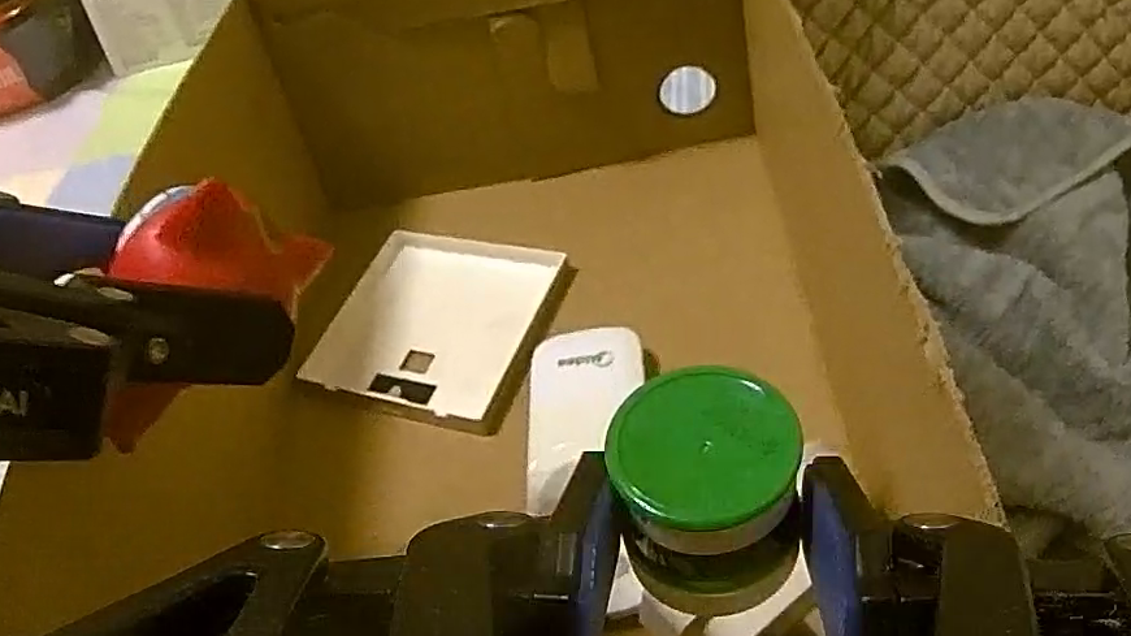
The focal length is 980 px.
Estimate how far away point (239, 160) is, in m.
0.347
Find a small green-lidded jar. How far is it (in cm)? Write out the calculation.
Position in the image: (702, 451)
Edge pixels: (704, 367), (704, 613)
Size in pixels = 613 - 367 = 246 px
True size ~ 3.6 cm
Depth = focal length * true size / size in pixels = 980 * 3.6 / 246 = 14.3 cm
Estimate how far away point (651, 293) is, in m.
0.390
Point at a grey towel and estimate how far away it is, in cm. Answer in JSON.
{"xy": [1049, 223], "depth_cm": 70.7}
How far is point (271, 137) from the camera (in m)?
0.382
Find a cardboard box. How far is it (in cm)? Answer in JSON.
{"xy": [464, 82], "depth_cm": 41.2}
